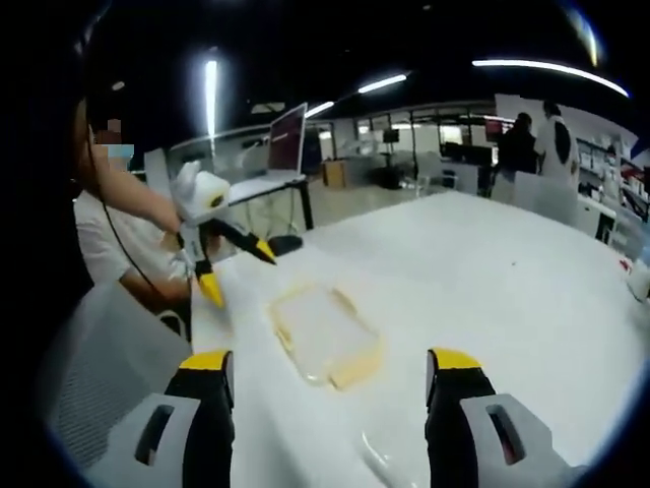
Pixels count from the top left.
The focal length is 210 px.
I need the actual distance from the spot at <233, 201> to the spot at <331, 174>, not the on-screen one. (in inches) 168.3 inches
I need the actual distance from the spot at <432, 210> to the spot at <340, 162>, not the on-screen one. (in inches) 158.4 inches
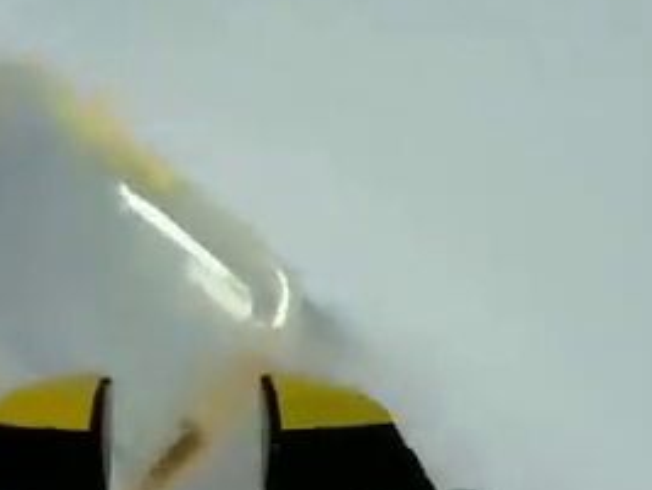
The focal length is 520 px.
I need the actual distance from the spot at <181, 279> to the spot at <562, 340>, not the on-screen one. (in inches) 6.6 inches
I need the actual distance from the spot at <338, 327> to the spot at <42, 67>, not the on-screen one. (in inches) 9.1 inches
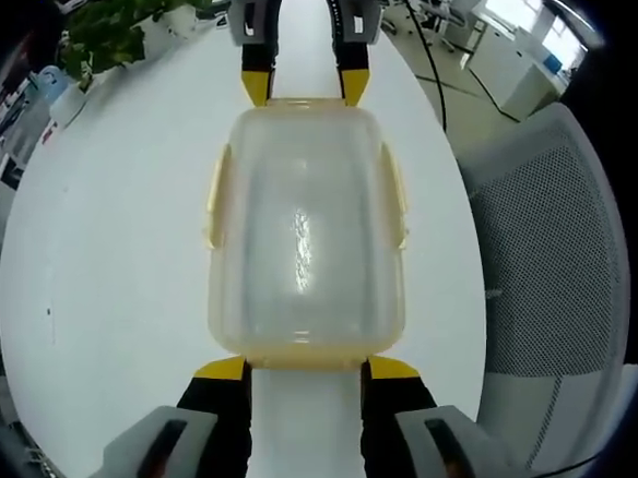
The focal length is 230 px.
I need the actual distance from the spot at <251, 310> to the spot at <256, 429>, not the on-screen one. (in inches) 4.5 inches
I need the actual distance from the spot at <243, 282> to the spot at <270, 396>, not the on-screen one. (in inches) 4.0 inches
